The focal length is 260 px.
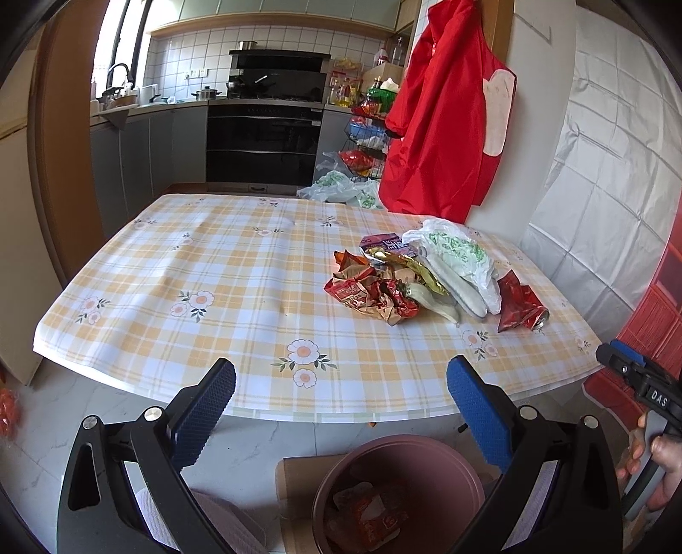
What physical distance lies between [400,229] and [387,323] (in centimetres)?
37.6

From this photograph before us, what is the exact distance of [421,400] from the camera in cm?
28.0

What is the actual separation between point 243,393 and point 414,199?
70.7 centimetres

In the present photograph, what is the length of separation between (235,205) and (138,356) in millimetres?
475

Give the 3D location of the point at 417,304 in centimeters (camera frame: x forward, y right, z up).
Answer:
(36.9, 11.3, -3.1)

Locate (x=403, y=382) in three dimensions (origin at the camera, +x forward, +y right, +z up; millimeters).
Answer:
(300, 79, -121)

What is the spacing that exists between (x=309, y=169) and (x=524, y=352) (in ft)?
6.434

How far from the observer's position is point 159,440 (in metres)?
0.052

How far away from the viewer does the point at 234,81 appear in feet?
5.030

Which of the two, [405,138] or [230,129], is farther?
[230,129]

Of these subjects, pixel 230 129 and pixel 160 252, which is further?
pixel 230 129

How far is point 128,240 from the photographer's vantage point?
1.390 ft

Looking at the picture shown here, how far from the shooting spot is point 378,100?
1187 millimetres

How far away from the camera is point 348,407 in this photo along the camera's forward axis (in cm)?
26.3

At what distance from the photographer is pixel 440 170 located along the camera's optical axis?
0.663 meters

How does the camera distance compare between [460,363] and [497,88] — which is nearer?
[460,363]

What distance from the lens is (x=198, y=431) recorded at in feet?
0.229
